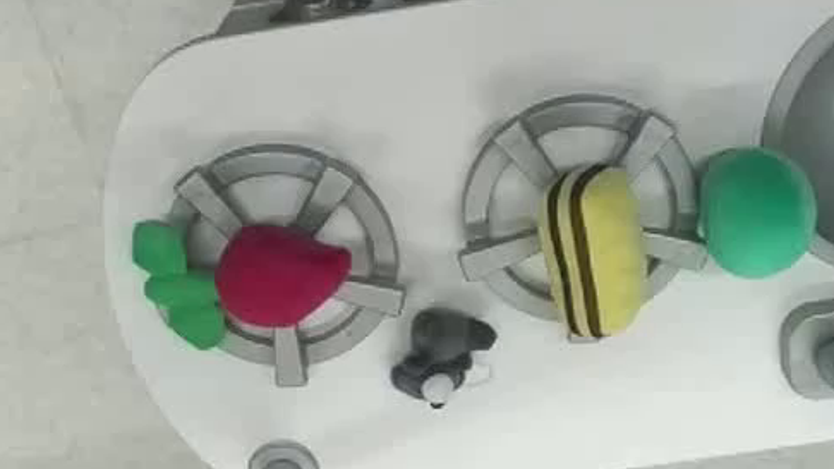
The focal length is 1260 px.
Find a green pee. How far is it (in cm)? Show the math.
Pixel: (757, 210)
Edge pixels: (756, 148), (756, 279)
Span in pixels = 279 - 148 = 131 px
True span ~ 6.9 cm
Distance = focal length * true span / span in pixels = 1260 * 6.9 / 131 = 66.4 cm
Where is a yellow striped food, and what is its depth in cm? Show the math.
Pixel: (594, 251)
Edge pixels: (577, 170), (610, 335)
Span in pixels = sqrt((610 - 577)**2 + (335 - 170)**2) = 168 px
True span ~ 8.7 cm
Distance = focal length * true span / span in pixels = 1260 * 8.7 / 168 = 65.2 cm
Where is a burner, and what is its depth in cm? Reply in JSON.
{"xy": [525, 152], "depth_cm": 66.0}
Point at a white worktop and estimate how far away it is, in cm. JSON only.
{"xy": [414, 97], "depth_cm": 67.1}
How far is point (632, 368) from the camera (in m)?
0.755
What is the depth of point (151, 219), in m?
0.701
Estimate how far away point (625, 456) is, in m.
0.785
